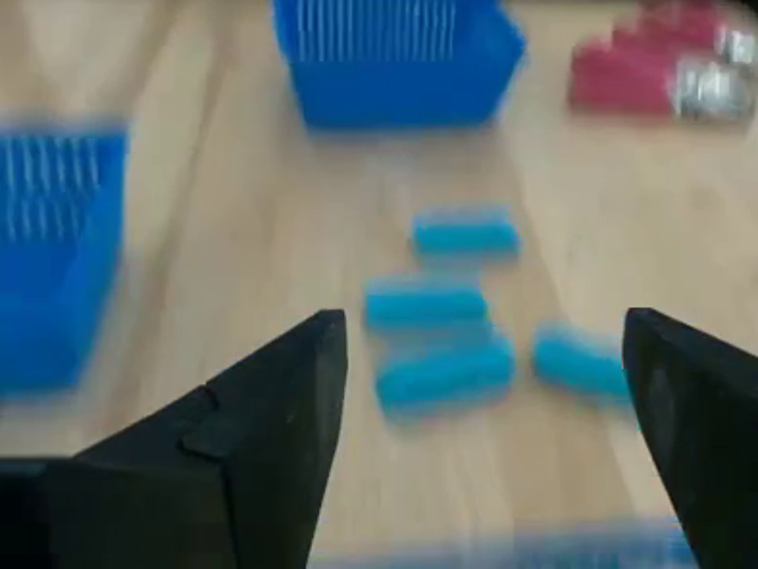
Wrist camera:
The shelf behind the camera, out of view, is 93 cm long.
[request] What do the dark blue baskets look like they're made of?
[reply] Probably plastic
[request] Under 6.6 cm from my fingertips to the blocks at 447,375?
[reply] No
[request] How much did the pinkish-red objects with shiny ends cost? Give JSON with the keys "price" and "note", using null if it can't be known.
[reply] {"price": null, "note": "The photo doesn't show what they cost."}
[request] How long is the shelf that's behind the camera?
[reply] 93 cm
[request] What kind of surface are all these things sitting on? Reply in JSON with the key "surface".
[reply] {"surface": "light wood, or a wood-look tabletop"}
